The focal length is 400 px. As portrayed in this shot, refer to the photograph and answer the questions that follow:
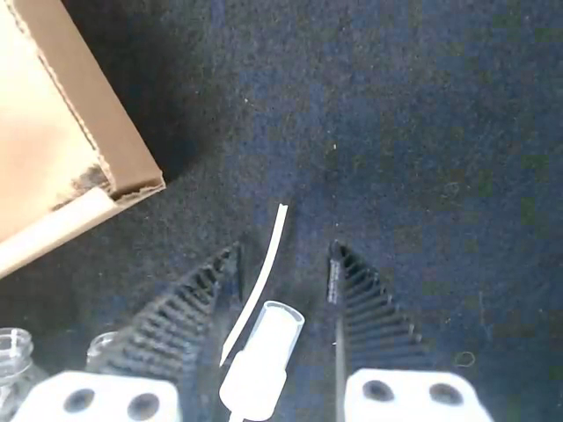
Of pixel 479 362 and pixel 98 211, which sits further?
pixel 479 362

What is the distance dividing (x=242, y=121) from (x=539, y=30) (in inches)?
4.67

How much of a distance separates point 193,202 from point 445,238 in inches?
4.11

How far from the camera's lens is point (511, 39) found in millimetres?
152

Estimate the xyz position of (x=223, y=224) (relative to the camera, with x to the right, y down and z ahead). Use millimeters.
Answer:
(-22, 8, 164)

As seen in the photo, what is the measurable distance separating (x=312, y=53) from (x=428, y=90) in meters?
0.047

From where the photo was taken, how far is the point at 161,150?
16.1cm

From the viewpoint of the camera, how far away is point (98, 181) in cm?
16.2

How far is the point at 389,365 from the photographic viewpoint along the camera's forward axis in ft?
0.277

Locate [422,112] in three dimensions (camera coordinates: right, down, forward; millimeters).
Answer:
(57, -37, 157)

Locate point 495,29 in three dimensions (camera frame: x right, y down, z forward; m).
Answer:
(0.083, -0.067, 0.152)

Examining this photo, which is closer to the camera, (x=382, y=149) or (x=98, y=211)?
(x=98, y=211)

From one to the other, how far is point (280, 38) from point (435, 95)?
64mm

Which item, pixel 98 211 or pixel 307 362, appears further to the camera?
pixel 307 362

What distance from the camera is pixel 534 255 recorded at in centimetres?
16.4

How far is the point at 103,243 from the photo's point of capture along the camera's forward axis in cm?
16.6

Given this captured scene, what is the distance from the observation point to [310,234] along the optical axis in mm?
164

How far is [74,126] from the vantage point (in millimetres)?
159

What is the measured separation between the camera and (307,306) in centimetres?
16.9

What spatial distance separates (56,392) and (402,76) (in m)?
0.148

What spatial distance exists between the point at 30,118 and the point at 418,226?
0.529ft
